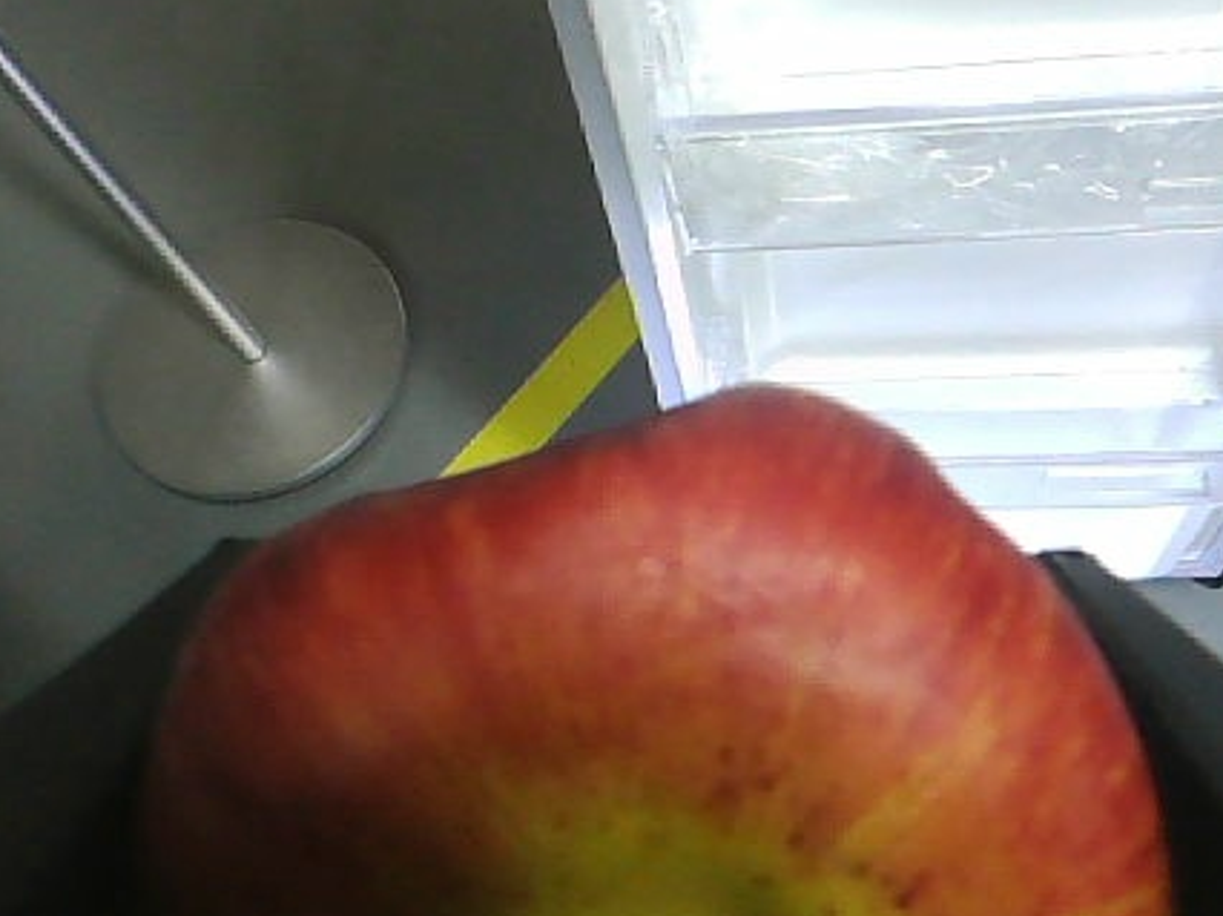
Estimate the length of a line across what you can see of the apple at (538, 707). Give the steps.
Actual size ~ 6.0 cm
Edges: (162, 707), (1123, 707)
Size in the image = 1123 - 162 = 961 px
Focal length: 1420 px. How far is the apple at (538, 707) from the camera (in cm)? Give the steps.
Distance from the camera = focal length * actual size / size in the image = 1420 * 6.0 / 961 = 8.9 cm
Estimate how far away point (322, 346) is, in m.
1.251
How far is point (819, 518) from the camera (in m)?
0.087
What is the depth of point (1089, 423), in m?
0.709
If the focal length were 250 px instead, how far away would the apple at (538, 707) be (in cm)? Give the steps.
Distance from the camera = focal length * actual size / size in the image = 250 * 6.0 / 961 = 1.6 cm
